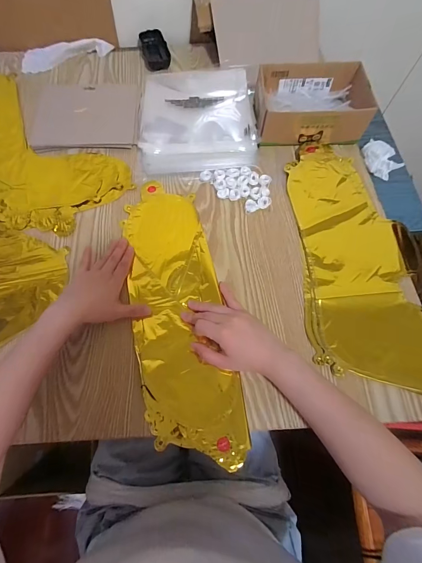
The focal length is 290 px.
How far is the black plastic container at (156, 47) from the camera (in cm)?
63.4
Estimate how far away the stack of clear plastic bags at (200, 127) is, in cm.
55.8
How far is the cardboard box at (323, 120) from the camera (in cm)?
52.5
